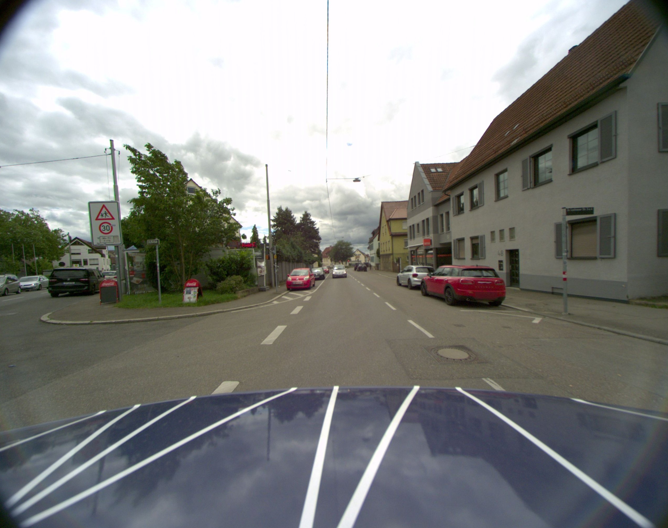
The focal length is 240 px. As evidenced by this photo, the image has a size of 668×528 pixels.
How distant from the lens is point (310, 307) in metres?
9.54

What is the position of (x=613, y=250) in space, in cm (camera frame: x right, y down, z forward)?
(880, -41, 739)

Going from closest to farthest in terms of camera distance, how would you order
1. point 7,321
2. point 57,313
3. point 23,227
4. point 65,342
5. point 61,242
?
point 65,342 → point 7,321 → point 57,313 → point 23,227 → point 61,242

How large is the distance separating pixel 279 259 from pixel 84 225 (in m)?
11.7

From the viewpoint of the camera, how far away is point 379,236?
4662 cm

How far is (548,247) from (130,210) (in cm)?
1814

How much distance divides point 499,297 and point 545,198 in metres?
5.55

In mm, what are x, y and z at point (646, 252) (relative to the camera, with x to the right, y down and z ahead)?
(9362, -345, 7021)

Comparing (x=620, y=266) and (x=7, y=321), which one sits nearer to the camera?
(x=620, y=266)

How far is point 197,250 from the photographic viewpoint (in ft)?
39.7

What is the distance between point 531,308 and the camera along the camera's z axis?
26.0ft

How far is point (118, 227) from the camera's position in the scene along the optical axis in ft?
35.7

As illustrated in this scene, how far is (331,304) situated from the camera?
398 inches

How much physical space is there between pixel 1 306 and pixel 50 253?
2589 inches

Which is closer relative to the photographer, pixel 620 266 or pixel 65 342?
pixel 65 342

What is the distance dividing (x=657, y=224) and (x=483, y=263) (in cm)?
729

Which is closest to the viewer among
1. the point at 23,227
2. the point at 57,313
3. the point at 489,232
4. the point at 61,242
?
the point at 57,313

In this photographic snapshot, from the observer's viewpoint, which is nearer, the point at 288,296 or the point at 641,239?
the point at 641,239

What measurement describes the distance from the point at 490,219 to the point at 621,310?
749cm

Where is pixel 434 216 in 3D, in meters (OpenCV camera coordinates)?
(9.02, -4.24, 21.38)

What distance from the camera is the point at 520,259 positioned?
36.6 feet

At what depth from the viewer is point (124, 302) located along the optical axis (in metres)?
11.1

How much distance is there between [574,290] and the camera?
28.6ft
